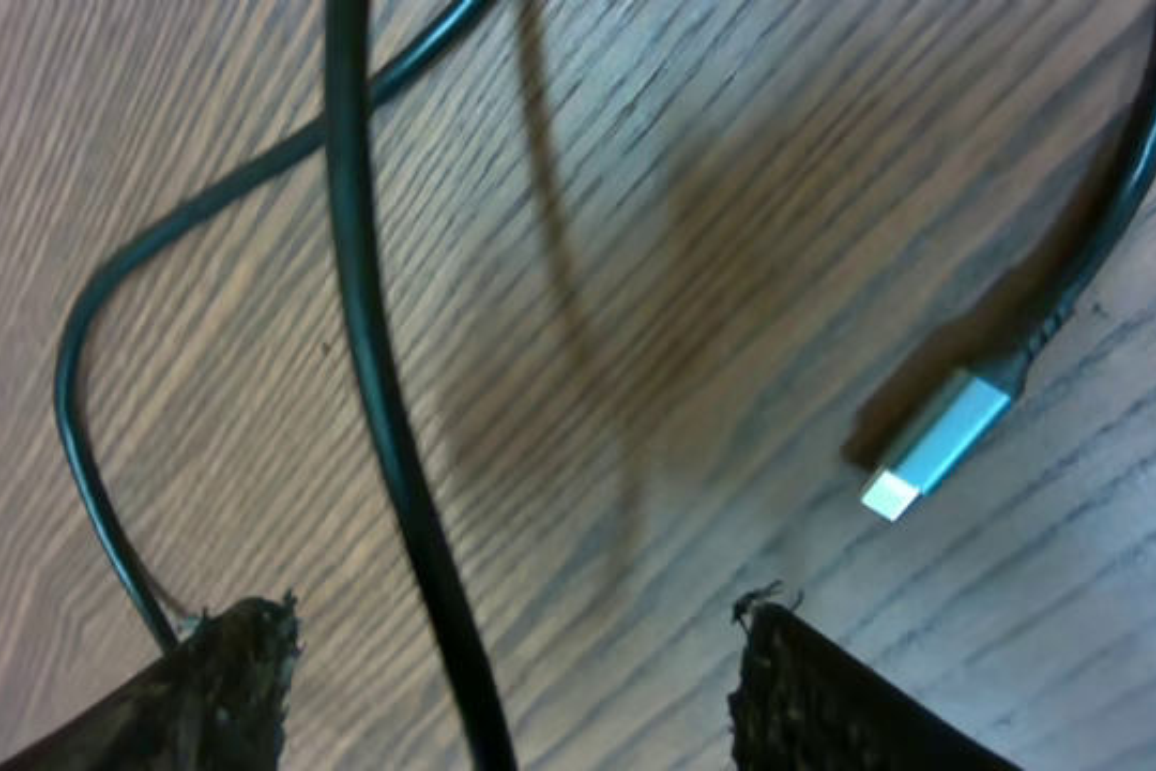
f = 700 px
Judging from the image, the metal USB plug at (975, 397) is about 3.0 centimeters long.
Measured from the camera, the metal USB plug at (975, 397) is 10.7 centimeters away.
